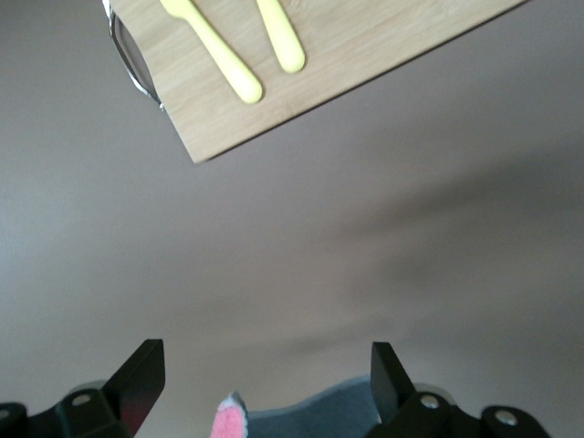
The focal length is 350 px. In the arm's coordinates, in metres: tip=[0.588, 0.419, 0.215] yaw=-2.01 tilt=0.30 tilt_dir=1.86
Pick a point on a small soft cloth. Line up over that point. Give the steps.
Small soft cloth: pixel (341, 411)
Spot straight below the gripper: (327, 216)
Gap right in the picture ~ 0.032 m
Gap up in the picture ~ -0.061 m
Picture right, in the arm's axes = (cos(yaw), sin(yaw)) = (cos(-2.01), sin(-2.01)) = (-0.425, -0.905)
Picture up, in the arm's axes = (-sin(yaw), cos(yaw)) = (0.905, -0.425)
Move = gap right * picture right + gap up * picture up = 0.032 * (-0.425, -0.905) + (-0.061) * (0.905, -0.425) = (-0.069, -0.003) m
New position = tip + move = (0.588, 0.419) + (-0.069, -0.003) = (0.519, 0.416) m
Length of the move = sqrt((-0.069)**2 + (-0.003)**2) = 0.069 m
Already lined up (within 0.02 m)? 0.069 >= 0.02, so no
